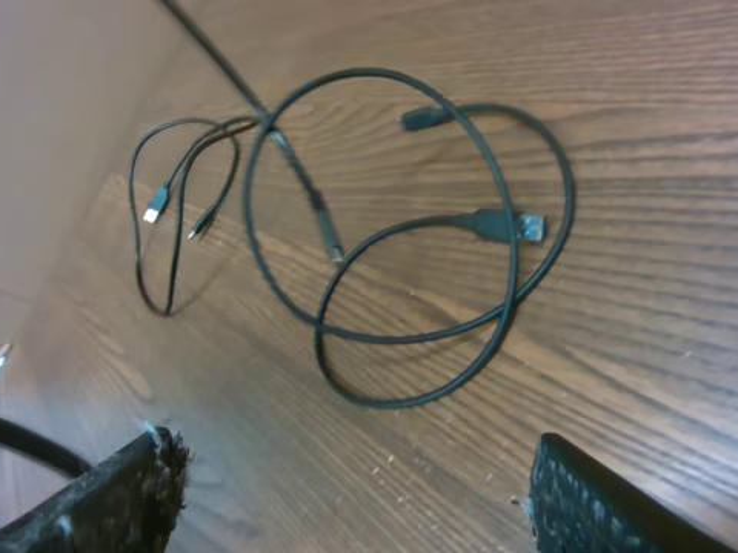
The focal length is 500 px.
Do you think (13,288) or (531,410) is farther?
(13,288)

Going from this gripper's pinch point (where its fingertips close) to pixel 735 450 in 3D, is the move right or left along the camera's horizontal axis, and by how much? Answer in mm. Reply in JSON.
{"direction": "right", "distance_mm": 124}

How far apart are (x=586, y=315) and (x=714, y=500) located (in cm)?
7.9

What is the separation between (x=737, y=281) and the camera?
0.609 ft

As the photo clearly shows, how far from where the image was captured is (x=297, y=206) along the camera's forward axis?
393 millimetres

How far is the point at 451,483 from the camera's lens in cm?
22.5

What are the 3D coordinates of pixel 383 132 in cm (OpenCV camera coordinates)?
(1.1, -10.4, 36.1)

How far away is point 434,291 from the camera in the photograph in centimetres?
27.4

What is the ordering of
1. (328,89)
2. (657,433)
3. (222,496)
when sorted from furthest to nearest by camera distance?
(328,89), (222,496), (657,433)

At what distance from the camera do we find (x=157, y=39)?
77.2 cm

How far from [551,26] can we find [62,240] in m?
0.746

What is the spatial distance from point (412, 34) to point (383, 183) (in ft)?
0.451

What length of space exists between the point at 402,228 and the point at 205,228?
0.824ft

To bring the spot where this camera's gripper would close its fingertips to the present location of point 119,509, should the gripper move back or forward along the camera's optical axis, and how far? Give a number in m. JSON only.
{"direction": "back", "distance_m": 0.027}

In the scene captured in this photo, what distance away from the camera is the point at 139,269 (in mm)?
544

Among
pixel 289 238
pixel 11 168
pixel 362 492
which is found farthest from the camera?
pixel 11 168

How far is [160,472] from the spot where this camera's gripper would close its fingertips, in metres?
0.036

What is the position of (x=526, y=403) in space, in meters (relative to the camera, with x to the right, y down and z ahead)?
(0.069, 0.055, 0.217)

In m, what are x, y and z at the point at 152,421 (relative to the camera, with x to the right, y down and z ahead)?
(-0.176, 0.119, 0.404)

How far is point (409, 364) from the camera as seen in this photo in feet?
0.870

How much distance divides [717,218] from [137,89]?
2.655 feet

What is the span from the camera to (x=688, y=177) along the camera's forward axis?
0.696 ft

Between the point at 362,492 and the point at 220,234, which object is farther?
the point at 220,234

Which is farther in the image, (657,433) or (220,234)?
(220,234)

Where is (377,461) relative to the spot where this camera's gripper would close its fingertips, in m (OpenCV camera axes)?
(0.005, 0.060, 0.159)

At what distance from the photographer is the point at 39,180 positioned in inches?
28.26

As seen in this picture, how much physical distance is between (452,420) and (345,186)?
193 mm
